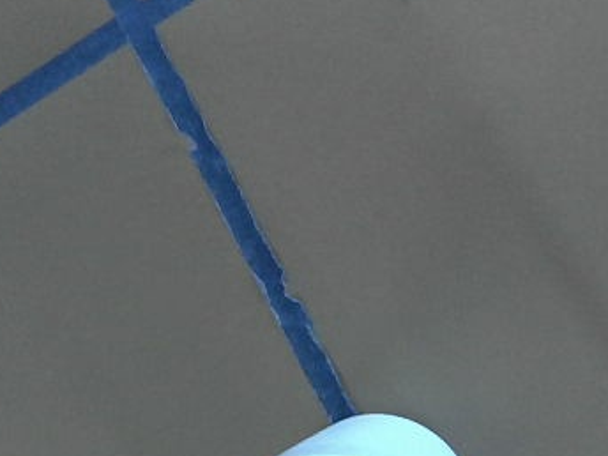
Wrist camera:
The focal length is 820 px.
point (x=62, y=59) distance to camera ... 27.3 centimetres
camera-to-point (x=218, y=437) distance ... 26.5 centimetres
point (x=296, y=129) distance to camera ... 25.8 centimetres
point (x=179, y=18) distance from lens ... 26.5 centimetres
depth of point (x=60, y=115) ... 27.4 centimetres
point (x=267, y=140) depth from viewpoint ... 26.0 centimetres
